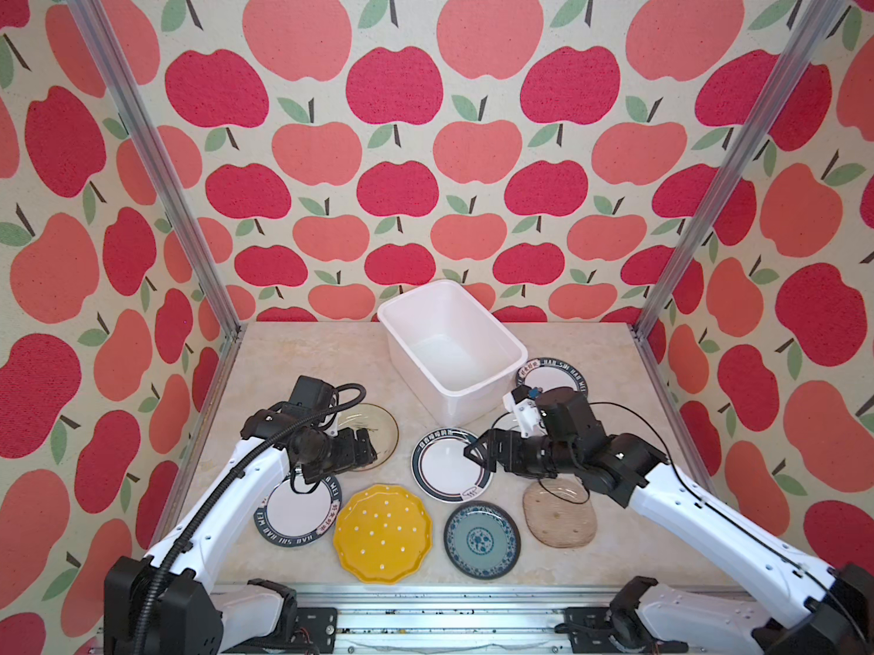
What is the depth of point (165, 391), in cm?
94.1
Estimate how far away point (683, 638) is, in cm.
58.6
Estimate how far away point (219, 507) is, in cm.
46.9
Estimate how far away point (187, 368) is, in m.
1.047
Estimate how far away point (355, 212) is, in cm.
101.3
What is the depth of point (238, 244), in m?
1.067
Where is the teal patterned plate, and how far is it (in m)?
(482, 539), 0.856 m
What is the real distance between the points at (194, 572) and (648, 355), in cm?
123.1
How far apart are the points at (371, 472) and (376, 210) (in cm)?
60.5
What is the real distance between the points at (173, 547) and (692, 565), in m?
0.901
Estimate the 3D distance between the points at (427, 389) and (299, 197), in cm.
53.1
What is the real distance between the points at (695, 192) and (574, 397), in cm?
71.5
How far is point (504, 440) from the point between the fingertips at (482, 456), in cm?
9.6
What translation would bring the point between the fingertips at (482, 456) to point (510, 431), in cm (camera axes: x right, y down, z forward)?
2.9, -5.8, -9.4
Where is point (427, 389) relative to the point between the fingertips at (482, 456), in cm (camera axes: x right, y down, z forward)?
-9.3, -11.2, 13.2
